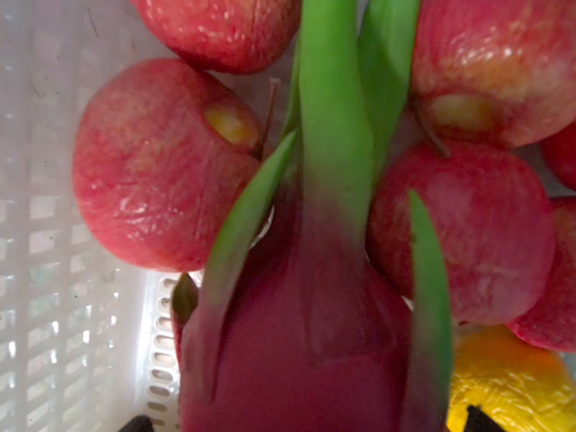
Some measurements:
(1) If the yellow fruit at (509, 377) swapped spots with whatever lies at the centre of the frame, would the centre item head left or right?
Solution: right
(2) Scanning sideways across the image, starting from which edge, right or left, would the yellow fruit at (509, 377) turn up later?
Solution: left
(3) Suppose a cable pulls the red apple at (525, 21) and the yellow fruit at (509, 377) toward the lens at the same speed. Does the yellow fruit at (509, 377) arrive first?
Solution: no
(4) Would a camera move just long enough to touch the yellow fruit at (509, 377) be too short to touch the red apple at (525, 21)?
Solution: no
